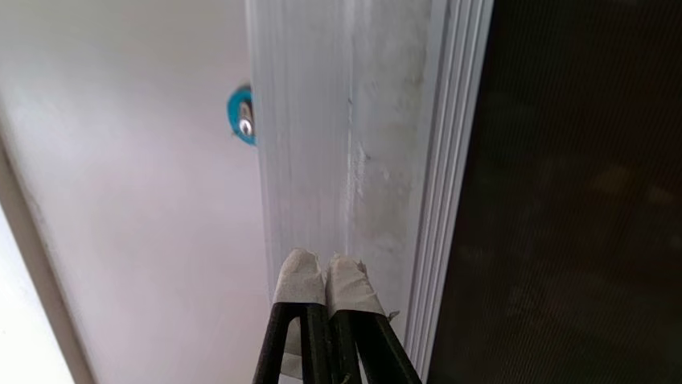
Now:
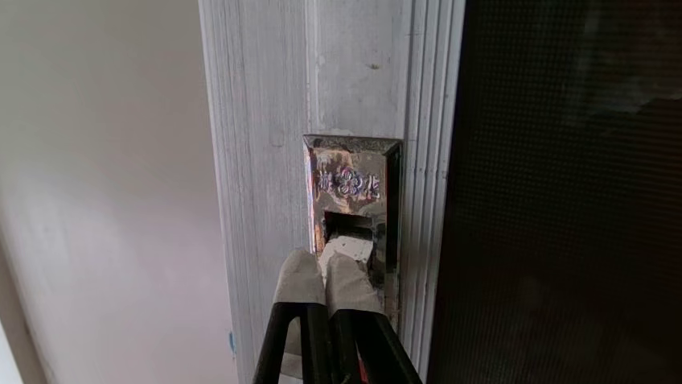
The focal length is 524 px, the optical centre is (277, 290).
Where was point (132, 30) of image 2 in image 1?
out of view
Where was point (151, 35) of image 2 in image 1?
out of view
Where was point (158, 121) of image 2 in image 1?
out of view
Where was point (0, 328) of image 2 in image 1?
out of view
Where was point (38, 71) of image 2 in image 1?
out of view
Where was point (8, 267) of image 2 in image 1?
out of view
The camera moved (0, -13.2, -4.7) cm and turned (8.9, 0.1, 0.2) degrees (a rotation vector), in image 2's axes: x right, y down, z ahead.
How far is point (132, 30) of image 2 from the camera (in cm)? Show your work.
Same point in image 1: out of view, so can't triangulate
Depth by eye ≈ 42.8 cm
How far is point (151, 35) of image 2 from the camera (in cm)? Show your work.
Same point in image 1: out of view, so can't triangulate
Depth by eye ≈ 41.7 cm
